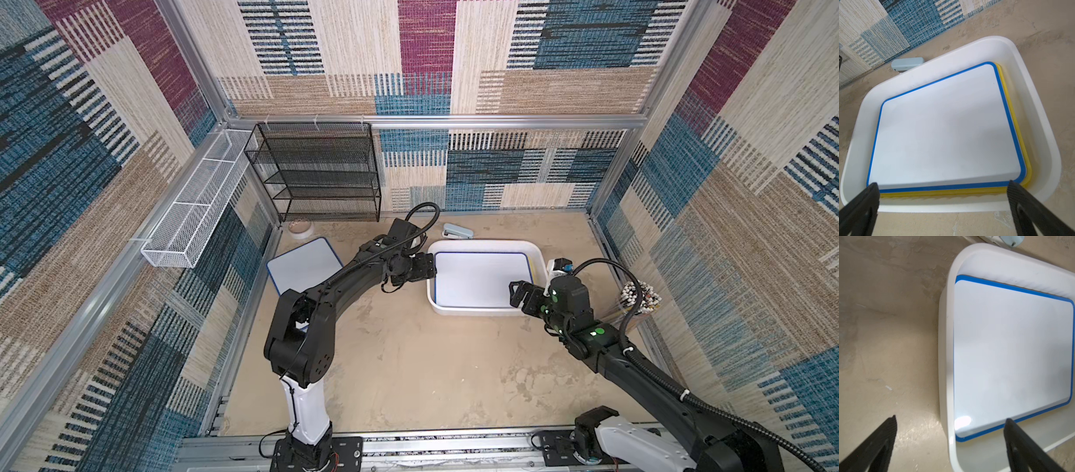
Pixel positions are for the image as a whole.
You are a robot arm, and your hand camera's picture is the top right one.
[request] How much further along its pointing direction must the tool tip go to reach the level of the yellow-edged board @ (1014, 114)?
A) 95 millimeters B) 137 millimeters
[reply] B
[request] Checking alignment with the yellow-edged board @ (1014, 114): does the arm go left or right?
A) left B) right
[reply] B
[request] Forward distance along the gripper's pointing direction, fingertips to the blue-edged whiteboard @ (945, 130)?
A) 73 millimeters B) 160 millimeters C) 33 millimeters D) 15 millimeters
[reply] B
